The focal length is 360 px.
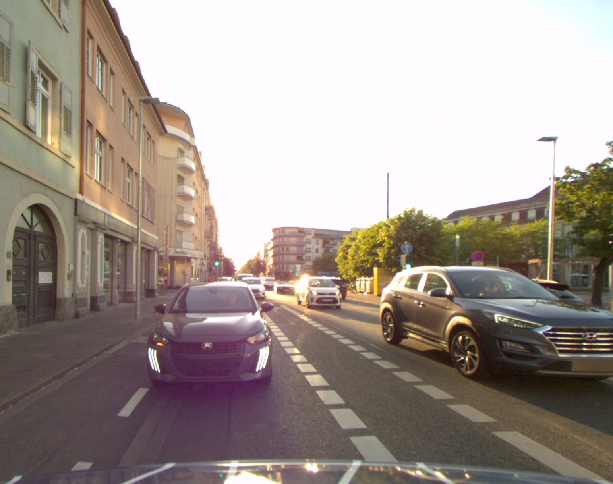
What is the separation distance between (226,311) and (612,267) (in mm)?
20331

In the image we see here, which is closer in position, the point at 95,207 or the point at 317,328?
the point at 317,328

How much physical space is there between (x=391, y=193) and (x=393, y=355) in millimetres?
28219

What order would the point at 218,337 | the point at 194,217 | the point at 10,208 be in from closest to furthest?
the point at 218,337 → the point at 10,208 → the point at 194,217

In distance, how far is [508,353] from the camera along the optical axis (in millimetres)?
4901

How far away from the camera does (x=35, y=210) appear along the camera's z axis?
8.54 meters

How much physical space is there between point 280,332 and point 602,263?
17409 millimetres

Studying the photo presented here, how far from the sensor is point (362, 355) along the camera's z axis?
7601mm

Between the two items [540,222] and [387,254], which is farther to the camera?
[540,222]

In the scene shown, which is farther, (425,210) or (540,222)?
(540,222)

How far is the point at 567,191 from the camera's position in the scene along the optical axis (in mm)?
20226

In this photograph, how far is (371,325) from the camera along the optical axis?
12104 millimetres

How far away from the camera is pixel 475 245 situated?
72.5 m

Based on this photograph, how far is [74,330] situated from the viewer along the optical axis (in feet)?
29.0

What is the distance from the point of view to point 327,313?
1593cm

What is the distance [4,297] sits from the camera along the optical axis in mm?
6827

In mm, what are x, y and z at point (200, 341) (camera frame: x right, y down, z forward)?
(-1320, 1232, 4242)

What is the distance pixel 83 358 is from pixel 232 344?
3.55 m

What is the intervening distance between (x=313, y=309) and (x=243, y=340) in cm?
1343

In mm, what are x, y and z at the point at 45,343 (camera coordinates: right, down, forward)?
(-5838, 2227, 6963)

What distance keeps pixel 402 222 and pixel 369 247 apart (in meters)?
4.89

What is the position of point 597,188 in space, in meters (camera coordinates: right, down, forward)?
(13.12, -2.31, 20.28)

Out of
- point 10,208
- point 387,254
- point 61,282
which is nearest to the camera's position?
point 10,208
